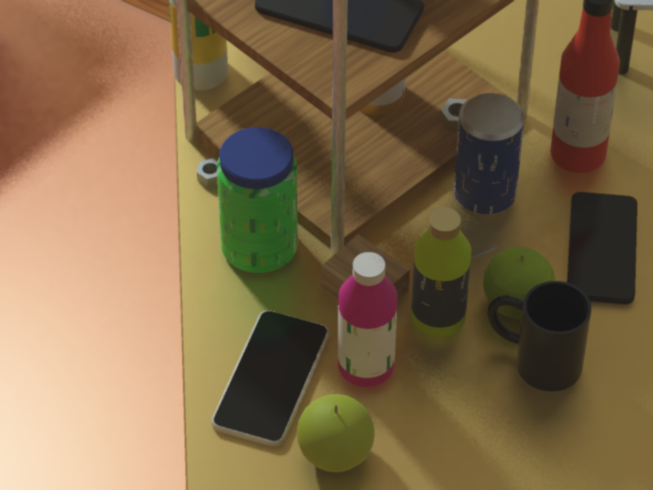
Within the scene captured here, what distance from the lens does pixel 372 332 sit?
2.128 metres

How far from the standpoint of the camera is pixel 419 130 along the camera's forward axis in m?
2.393

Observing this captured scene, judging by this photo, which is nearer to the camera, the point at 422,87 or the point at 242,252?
the point at 242,252

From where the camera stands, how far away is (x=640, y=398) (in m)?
2.185

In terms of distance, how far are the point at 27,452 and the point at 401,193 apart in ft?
2.602

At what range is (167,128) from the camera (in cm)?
326.2

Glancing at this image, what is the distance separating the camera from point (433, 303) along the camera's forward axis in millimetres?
2194

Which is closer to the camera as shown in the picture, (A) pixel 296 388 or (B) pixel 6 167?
(A) pixel 296 388

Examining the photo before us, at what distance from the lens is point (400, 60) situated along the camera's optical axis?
2.193m

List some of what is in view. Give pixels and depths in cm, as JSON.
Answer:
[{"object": "mug", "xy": [548, 333], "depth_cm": 212.3}, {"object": "phone", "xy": [270, 378], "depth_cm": 218.9}]

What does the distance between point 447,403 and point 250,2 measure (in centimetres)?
44.6

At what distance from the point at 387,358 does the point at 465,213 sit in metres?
0.236

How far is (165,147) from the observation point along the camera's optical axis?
10.623ft

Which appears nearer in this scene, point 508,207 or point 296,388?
point 296,388

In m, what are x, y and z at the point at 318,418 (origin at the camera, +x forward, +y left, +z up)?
(2.089, 0.007, -0.161)

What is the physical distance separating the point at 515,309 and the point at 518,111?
0.205m

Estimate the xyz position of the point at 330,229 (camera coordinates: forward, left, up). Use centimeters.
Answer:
(230.2, -0.4, 1.5)

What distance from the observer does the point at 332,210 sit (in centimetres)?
224.8
